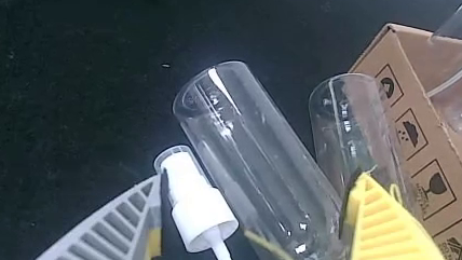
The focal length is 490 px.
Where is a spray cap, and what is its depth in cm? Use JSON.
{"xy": [205, 220], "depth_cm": 18.6}
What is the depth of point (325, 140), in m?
0.25
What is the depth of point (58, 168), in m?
0.20
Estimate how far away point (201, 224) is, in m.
0.18
